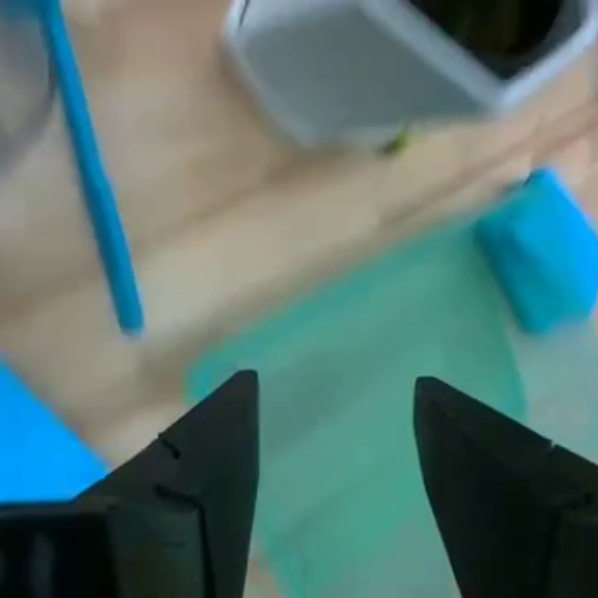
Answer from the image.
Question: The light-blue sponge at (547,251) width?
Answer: 0.080 metres

